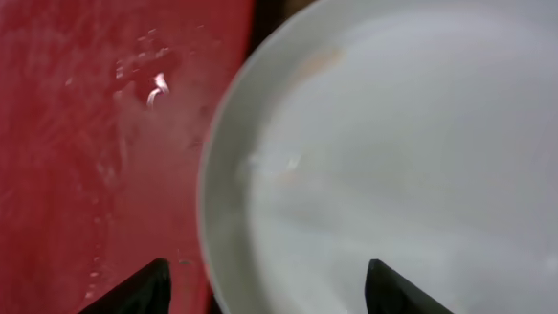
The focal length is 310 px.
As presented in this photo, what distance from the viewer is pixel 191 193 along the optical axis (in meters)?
0.180

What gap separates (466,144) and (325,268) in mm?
85

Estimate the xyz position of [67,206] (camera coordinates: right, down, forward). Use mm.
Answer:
(-150, 35, 213)

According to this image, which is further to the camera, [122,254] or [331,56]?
[122,254]

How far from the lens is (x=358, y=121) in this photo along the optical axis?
0.152 m

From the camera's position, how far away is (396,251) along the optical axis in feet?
0.470

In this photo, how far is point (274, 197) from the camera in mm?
157

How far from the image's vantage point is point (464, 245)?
13.6 centimetres

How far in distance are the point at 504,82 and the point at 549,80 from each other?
0.048 ft

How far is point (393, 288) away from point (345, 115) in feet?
0.306

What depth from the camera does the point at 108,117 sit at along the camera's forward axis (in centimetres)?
20.8

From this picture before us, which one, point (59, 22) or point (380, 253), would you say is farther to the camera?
point (59, 22)

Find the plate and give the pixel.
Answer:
(405, 151)

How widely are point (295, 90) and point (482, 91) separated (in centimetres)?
8.1

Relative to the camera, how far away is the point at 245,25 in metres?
0.169

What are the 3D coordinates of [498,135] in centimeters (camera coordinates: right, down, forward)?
(9.3, -0.9, 13.5)

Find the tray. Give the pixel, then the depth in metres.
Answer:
(80, 132), 0.215 metres

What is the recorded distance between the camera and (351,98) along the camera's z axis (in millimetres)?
150
